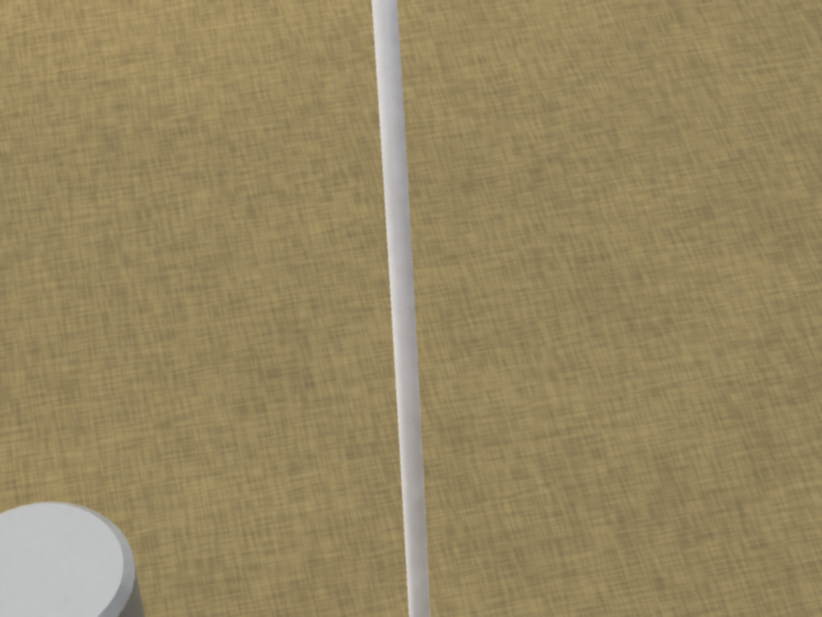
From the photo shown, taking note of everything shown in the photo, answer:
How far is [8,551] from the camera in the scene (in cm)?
94.0

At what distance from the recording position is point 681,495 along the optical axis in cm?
108.6

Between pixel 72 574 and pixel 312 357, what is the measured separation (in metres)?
0.245

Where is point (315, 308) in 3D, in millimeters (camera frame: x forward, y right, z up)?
(1169, -47, 0)

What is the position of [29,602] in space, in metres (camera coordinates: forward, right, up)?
(0.924, -0.148, -0.114)

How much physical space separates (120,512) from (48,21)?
1.133 ft

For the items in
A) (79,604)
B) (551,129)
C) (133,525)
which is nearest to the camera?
(79,604)

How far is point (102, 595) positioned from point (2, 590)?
39mm

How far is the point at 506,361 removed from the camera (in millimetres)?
1142

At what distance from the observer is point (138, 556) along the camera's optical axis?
107.2 cm

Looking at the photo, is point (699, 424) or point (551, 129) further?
point (551, 129)

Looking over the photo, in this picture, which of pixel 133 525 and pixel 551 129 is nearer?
pixel 133 525

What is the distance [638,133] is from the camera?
1.244 m

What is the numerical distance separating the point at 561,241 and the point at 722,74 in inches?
5.91

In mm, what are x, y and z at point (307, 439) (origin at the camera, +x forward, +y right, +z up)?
(1114, -49, -61)

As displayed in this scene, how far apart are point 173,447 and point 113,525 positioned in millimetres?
163

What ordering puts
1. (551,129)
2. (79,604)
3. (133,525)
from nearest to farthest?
(79,604) < (133,525) < (551,129)

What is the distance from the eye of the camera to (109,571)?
93.2 cm

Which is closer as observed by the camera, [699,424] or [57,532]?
[57,532]

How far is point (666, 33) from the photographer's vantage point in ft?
4.248

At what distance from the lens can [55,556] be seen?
0.938m

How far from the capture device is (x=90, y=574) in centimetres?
93.2

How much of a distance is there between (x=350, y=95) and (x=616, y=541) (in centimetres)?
32.0
